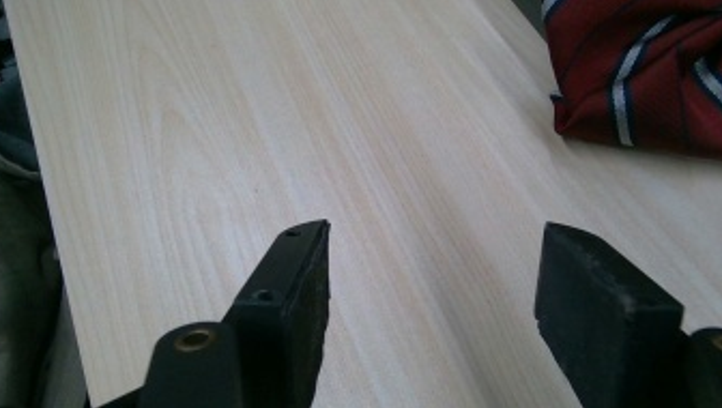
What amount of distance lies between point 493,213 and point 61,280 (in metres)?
0.26

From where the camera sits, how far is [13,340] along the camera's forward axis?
0.831 feet

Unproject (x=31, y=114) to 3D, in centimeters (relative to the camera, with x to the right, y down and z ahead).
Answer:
(-16.7, -4.5, 24.7)

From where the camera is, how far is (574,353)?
0.276 feet

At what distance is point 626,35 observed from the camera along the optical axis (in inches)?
6.02

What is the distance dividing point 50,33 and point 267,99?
0.14m

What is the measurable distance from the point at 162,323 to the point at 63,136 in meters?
0.11

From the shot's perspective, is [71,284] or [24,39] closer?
[71,284]

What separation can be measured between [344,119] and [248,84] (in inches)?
2.04

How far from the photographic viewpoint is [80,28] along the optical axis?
0.848ft

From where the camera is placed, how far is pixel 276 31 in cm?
22.6

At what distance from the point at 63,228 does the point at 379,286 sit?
150 mm

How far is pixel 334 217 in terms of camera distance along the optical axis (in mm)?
188

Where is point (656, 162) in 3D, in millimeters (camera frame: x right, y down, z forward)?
(108, -15, 165)

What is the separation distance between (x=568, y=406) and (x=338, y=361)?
80mm

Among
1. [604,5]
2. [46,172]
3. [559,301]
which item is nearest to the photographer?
[559,301]

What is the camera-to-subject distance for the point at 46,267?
288 millimetres

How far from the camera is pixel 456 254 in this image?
17.2 cm

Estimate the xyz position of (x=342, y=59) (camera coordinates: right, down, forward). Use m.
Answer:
(-0.008, -0.065, 0.212)

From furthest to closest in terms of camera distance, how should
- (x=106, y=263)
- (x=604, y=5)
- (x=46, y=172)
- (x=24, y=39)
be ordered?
(x=24, y=39), (x=46, y=172), (x=106, y=263), (x=604, y=5)

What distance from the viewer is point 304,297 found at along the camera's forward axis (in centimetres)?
8.2

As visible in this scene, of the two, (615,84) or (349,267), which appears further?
(349,267)

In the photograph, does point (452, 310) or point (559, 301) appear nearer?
point (559, 301)
